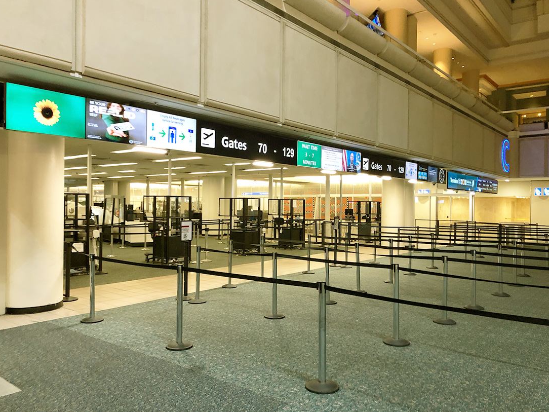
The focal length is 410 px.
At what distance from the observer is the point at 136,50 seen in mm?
5800

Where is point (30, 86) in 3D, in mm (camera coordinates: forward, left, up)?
(5175, 3091, 1515)

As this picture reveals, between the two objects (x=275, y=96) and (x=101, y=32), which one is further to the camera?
(x=275, y=96)

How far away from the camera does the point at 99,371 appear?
4.02 m

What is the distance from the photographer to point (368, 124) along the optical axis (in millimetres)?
10844

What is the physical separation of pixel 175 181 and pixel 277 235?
32.3ft

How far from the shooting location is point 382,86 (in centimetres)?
1140

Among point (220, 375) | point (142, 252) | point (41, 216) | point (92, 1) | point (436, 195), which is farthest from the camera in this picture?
point (436, 195)

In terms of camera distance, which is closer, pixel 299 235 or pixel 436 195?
pixel 299 235

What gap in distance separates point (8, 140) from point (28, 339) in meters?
3.09

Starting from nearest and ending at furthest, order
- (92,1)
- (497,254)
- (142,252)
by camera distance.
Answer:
(92,1) < (497,254) < (142,252)

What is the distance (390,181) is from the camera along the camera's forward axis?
16253mm

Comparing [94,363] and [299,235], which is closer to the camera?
[94,363]

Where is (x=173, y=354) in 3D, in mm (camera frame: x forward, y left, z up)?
(4523, 1114, -1645)

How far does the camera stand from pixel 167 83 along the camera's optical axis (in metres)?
6.18

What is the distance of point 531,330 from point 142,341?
5.19 meters

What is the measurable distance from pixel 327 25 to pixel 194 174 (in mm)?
13479

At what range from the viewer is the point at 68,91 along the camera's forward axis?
5.74 m

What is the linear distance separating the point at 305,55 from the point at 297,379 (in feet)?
22.7

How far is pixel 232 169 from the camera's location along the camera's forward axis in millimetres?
17160

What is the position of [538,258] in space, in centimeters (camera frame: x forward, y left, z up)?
(660, -427, -85)

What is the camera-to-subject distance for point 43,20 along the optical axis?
4.89 metres

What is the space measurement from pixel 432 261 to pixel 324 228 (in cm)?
579
